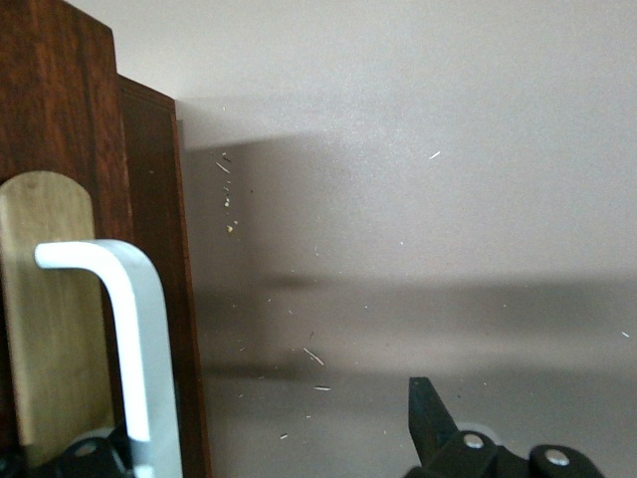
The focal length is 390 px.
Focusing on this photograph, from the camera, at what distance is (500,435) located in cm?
23.9

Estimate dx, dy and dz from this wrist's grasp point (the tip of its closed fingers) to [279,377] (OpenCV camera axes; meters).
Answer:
(-0.020, 0.035, 0.113)

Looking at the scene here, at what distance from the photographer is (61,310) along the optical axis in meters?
0.121

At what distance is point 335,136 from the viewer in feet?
0.834

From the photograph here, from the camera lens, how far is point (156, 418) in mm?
110

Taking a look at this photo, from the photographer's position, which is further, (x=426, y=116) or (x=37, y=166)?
(x=426, y=116)

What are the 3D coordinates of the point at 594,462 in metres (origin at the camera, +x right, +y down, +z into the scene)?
(0.161, 0.129, 0.226)

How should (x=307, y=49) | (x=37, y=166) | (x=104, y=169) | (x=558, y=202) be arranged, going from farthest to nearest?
(x=307, y=49), (x=558, y=202), (x=104, y=169), (x=37, y=166)

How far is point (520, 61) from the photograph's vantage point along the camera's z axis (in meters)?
0.221

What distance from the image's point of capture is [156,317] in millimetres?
109

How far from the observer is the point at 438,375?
0.247 metres

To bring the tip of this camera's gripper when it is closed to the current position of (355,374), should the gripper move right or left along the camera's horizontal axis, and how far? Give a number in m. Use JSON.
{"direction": "right", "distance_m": 0.034}

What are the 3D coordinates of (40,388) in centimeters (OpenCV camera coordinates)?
(-8.4, 4.3, 11.4)

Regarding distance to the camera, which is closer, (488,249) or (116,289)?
(116,289)

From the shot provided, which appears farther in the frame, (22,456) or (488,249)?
(488,249)

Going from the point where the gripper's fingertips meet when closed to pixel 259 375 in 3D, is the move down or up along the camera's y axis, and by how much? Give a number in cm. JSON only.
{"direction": "down", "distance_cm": 3.5}

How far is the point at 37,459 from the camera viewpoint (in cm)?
11.2

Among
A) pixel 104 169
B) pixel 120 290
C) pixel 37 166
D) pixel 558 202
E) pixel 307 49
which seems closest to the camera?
pixel 120 290

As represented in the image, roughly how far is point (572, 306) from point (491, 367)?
60mm

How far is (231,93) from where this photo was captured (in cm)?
27.2

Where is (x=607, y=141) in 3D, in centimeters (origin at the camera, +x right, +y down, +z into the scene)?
(15.9, -5.6, 21.2)

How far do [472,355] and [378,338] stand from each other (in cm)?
5.9

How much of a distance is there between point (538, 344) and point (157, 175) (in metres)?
0.265

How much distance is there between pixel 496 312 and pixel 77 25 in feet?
0.821

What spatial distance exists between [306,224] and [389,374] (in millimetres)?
115

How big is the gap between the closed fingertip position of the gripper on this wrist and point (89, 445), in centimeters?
8.0

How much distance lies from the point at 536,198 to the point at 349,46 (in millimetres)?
149
